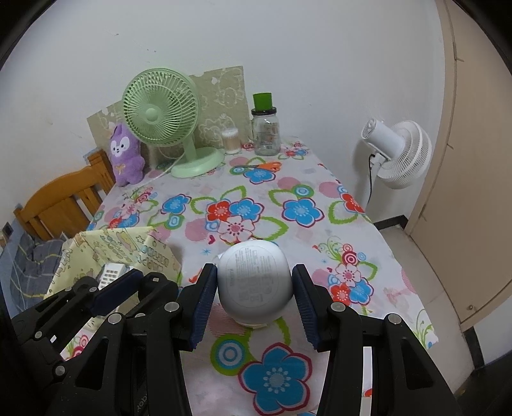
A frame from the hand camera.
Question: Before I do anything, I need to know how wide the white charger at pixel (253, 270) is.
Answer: Somewhere near 0.042 metres.

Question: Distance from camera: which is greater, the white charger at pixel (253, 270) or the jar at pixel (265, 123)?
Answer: It's the jar.

